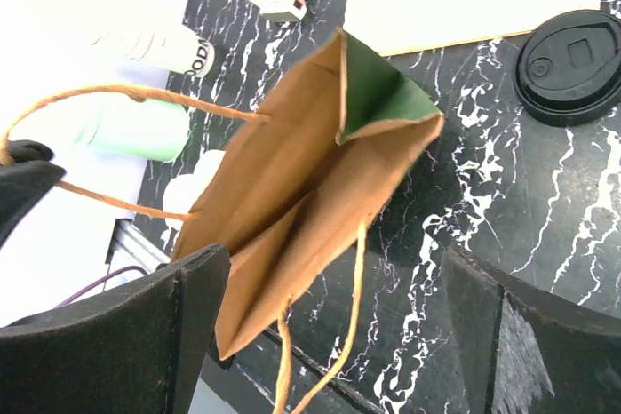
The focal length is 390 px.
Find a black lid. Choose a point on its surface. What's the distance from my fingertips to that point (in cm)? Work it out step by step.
Where the fingertips would meet: at (332, 252), depth ≈ 14.9 cm
Black lid: at (575, 60), depth ≈ 30.0 cm
Ahead = object depth - fingertip depth = 30.0 - 14.9 = 15.1 cm
Right of the fingertips ≈ 18.3 cm
Down from the fingertips ≈ -13.2 cm
Straight-line distance = √(ahead² + right² + down²) = √(15.1² + 18.3² + (-13.2)²) = 27.2 cm
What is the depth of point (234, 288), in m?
0.248
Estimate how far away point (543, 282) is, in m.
0.332
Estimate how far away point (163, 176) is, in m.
0.682
